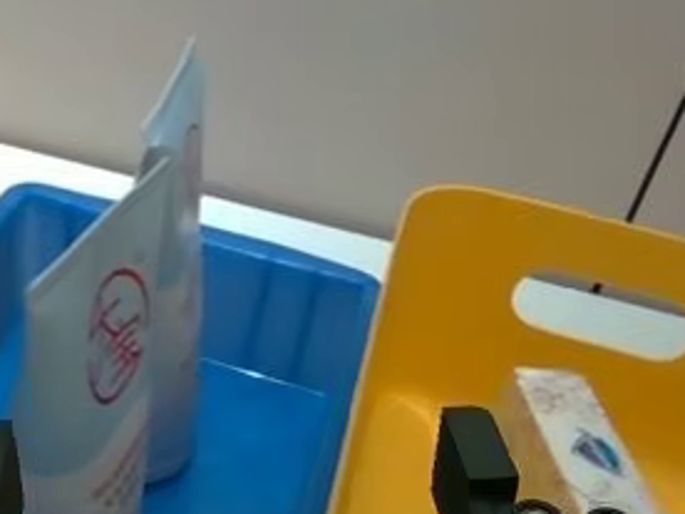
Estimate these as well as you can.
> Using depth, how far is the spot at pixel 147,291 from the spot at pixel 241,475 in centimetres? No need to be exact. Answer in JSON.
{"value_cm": 17}
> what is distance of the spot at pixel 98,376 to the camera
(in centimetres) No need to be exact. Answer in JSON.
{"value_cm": 25}
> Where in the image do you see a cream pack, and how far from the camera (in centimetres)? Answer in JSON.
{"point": [586, 458], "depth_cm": 38}
